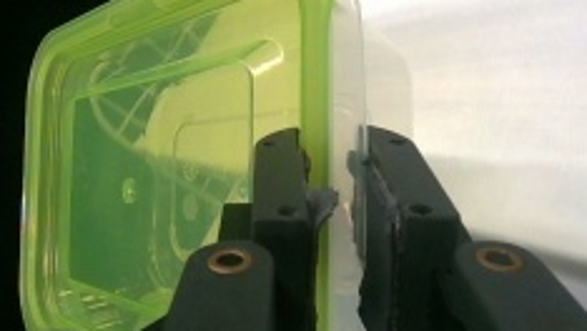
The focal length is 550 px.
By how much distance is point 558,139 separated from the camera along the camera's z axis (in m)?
0.15

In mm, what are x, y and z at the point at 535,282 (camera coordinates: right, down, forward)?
(29, 14, 67)

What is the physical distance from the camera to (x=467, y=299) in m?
0.07

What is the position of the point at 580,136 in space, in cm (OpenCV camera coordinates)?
(7.5, -0.8, 14.4)

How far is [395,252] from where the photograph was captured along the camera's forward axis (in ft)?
0.26

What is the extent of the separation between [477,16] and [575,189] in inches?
3.28

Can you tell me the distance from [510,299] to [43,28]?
3.909ft

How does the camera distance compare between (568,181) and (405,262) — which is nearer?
(405,262)

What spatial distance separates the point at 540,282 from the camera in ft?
0.22

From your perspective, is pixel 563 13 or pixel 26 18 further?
pixel 26 18

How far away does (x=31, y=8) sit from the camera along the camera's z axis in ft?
3.50

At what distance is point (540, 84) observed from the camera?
0.528 feet

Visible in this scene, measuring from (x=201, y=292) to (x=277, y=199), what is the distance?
0.02 m

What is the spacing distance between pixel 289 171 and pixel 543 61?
0.11m

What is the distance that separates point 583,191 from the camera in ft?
0.45

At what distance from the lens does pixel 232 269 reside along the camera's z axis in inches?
2.81
